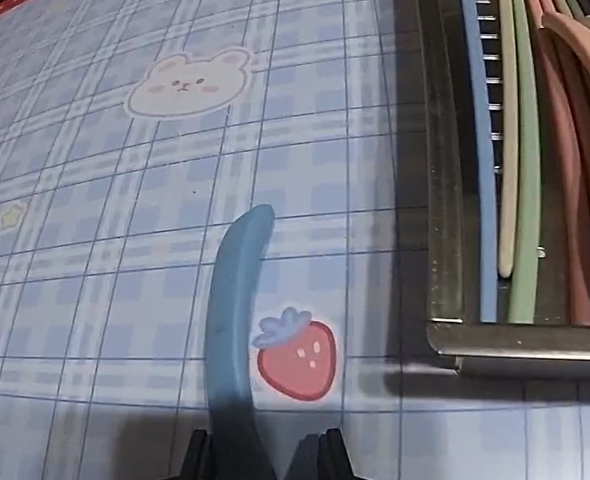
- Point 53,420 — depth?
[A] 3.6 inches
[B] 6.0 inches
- B
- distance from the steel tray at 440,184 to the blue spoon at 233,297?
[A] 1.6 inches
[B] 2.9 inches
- B
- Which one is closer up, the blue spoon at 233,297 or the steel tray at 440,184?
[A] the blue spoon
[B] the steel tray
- B
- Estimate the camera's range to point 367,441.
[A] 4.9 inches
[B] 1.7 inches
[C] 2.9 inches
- A
